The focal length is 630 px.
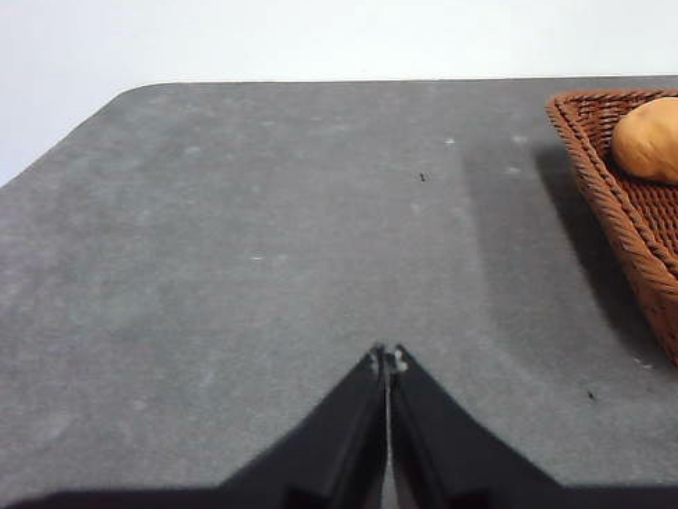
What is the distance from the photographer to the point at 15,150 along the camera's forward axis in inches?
31.91

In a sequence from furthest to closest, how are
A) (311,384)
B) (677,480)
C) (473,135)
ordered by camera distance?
1. (473,135)
2. (311,384)
3. (677,480)

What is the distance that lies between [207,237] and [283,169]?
119 millimetres

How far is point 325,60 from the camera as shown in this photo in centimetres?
73.4

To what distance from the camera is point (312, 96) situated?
70.4 cm

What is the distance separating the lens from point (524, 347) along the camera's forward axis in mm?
327

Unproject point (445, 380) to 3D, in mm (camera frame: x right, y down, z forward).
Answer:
(53, 63, 310)

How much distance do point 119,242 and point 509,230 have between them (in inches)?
10.51

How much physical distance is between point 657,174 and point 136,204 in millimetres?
385

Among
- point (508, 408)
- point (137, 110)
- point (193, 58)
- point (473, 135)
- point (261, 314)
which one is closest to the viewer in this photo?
point (508, 408)

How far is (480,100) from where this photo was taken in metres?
0.670

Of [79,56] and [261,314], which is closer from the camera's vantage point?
[261,314]

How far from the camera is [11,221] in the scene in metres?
0.477

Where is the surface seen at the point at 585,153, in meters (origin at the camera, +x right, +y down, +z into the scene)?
(0.155, -0.064, 0.385)

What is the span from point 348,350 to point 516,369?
0.087 meters

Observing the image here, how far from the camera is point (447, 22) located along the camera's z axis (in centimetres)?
70.5

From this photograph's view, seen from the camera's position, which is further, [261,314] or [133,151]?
[133,151]

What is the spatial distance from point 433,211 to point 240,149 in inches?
8.26

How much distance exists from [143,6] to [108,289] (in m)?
0.444

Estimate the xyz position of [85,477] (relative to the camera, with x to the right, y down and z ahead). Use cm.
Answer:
(-10.5, 9.3, 27.5)

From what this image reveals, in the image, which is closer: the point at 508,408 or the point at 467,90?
the point at 508,408

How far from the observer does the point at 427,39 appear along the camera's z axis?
0.716m

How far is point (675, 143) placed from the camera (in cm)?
41.8
